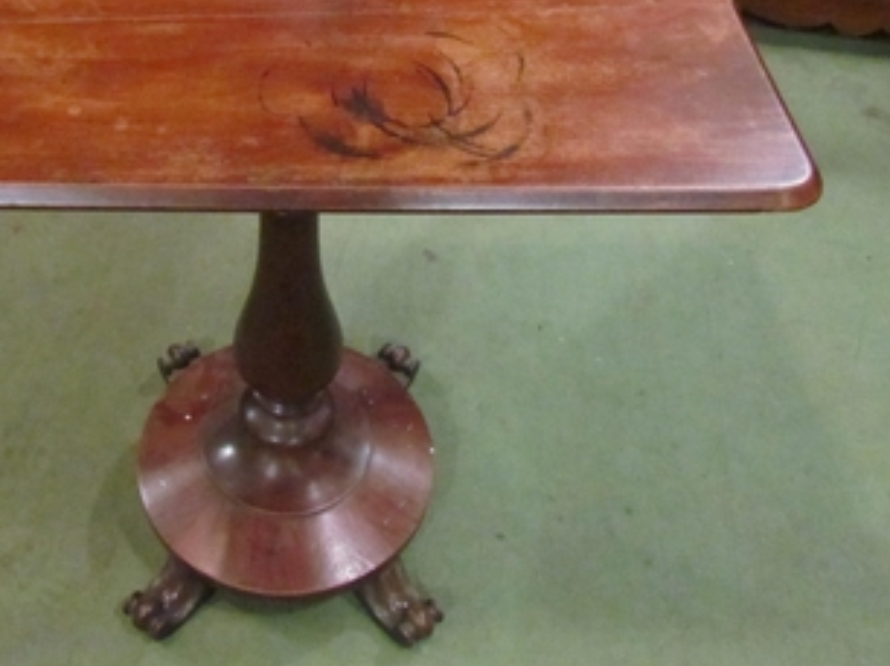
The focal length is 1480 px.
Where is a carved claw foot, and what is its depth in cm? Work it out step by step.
Pixel: (167, 600)
Opposite edges: (135, 626), (205, 580)
Apparent size = √((205 - 135)² + (626 - 580)²) = 84 px
Real size ≈ 9.2 cm
Distance from the camera = focal length · real size / apparent size = 1480 · 9.2 / 84 = 162.1 cm
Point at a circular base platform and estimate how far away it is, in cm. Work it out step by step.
Pixel: (286, 484)
Opposite edges: (141, 481), (431, 481)
Apparent size = 431 - 141 = 290 px
Real size ≈ 32.7 cm
Distance from the camera = focal length · real size / apparent size = 1480 · 32.7 / 290 = 166.9 cm
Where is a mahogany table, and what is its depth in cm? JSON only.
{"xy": [286, 106], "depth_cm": 119.5}
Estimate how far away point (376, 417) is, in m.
1.736
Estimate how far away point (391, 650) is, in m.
1.631
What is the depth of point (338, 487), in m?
1.664
